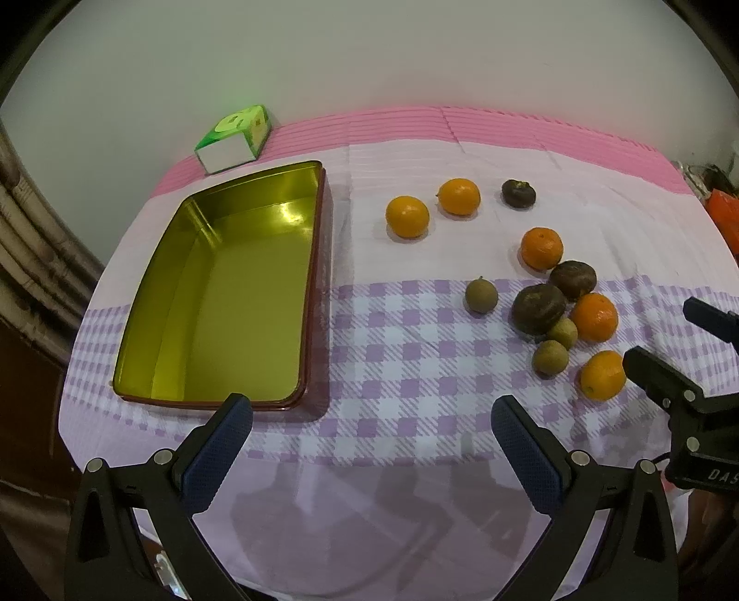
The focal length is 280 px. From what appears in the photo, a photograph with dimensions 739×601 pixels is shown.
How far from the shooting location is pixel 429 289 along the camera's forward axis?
0.706 feet

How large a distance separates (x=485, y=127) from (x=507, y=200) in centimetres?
20.7

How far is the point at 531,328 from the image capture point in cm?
17.1

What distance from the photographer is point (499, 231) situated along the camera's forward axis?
9.46 inches

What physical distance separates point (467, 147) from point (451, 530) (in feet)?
1.35

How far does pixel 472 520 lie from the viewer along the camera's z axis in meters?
0.13

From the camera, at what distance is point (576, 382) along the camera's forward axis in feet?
0.54

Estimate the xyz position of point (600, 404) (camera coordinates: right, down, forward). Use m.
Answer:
(0.170, 0.067, 0.152)

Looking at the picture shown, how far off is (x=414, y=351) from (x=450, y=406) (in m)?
0.04

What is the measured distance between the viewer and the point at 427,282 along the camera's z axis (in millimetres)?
218

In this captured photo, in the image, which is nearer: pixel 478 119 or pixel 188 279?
pixel 188 279

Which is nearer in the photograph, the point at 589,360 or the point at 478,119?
the point at 589,360

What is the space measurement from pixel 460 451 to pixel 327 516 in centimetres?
9.3

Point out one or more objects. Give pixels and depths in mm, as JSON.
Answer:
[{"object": "empty gold tin", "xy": [319, 231], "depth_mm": 200}, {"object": "tabletop", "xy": [416, 153], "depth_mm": 321}]

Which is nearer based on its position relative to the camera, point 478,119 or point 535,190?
point 535,190

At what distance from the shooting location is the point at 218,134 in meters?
0.33

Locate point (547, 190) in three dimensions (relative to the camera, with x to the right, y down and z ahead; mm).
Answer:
(210, -146, 268)

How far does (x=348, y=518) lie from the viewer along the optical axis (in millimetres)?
142
